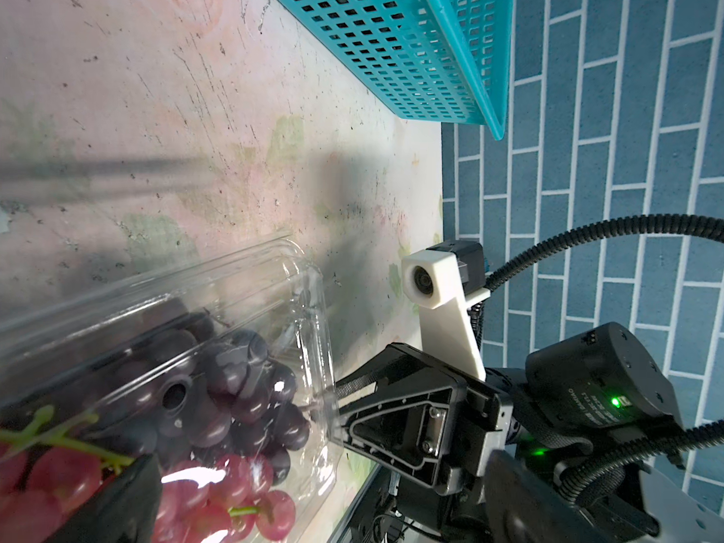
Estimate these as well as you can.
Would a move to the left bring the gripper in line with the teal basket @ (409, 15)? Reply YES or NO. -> NO.
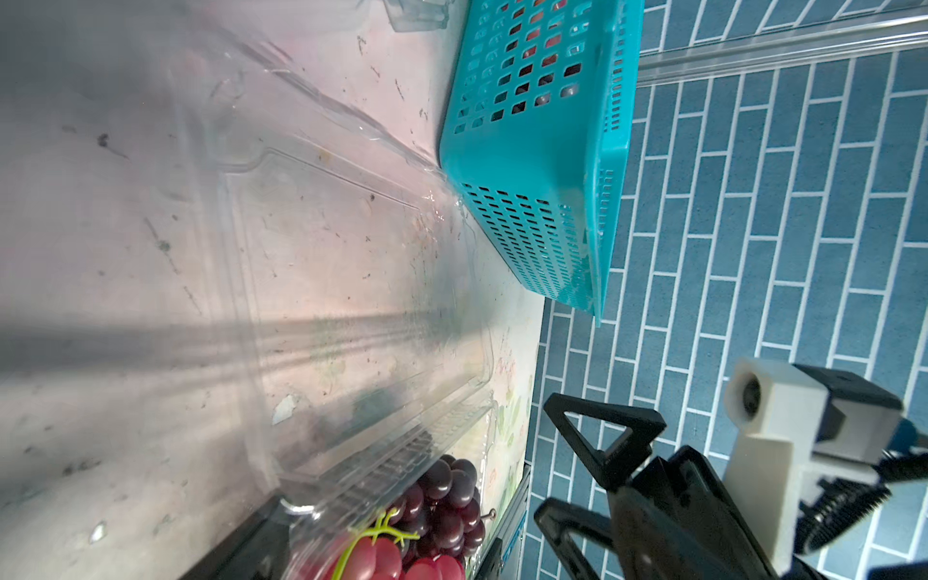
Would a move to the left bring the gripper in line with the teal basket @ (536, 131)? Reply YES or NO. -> NO.
